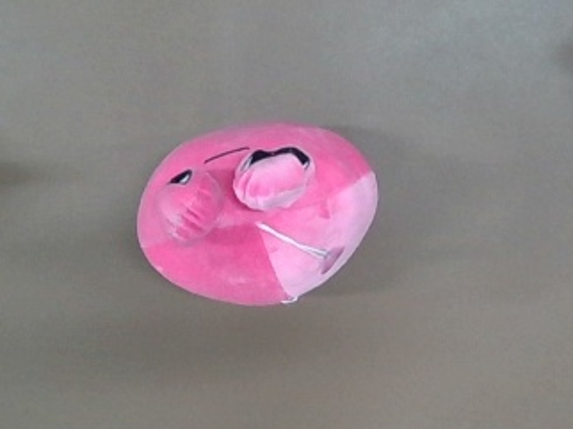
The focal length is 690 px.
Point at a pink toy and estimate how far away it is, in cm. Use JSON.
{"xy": [255, 212], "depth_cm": 47.6}
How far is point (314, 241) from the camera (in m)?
0.501
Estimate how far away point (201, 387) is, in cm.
66.0
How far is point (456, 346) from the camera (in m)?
0.654
